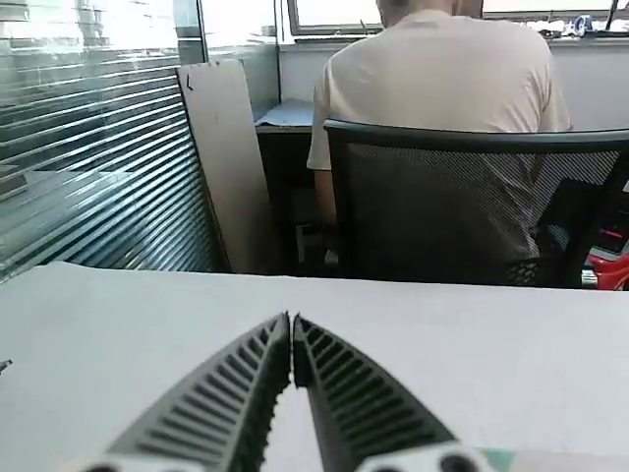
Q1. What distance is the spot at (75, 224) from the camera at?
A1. 79.5 centimeters

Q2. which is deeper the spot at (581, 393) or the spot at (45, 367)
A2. the spot at (45, 367)

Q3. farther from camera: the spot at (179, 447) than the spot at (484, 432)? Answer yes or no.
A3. no

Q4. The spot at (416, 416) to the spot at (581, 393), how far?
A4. 37.0 centimeters

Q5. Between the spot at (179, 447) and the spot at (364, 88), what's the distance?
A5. 82.4 centimeters

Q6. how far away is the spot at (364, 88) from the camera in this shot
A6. 83.3 centimeters

